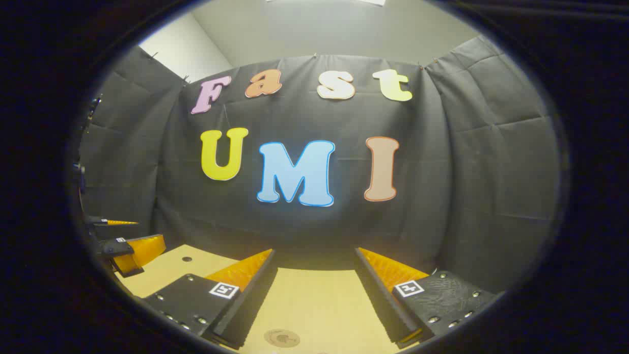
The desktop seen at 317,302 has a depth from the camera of 377mm.
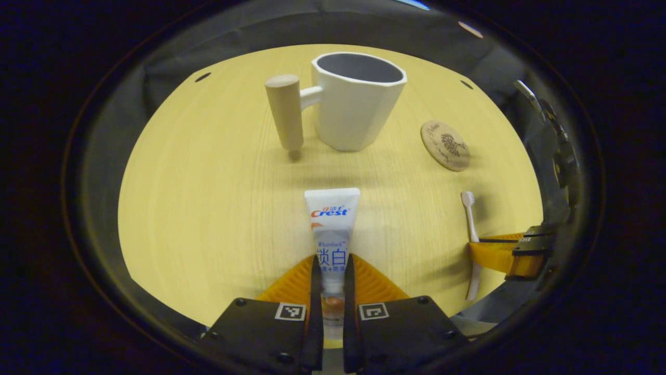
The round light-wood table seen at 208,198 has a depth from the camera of 133mm.
